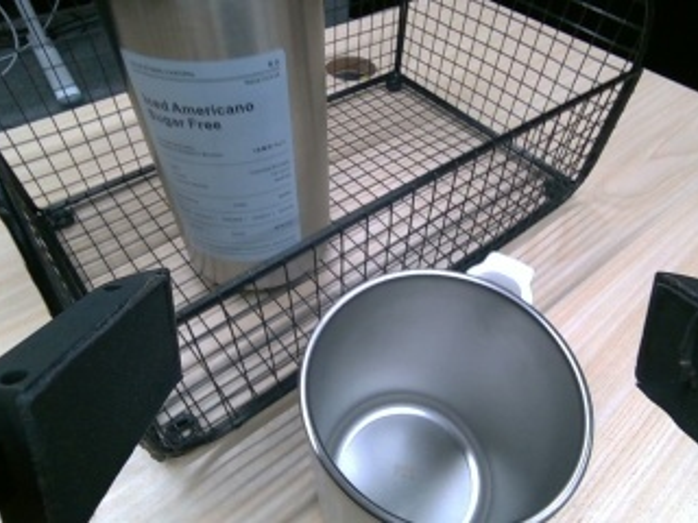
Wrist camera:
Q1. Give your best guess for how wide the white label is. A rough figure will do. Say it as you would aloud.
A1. two inches

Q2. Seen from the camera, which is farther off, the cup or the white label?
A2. the cup

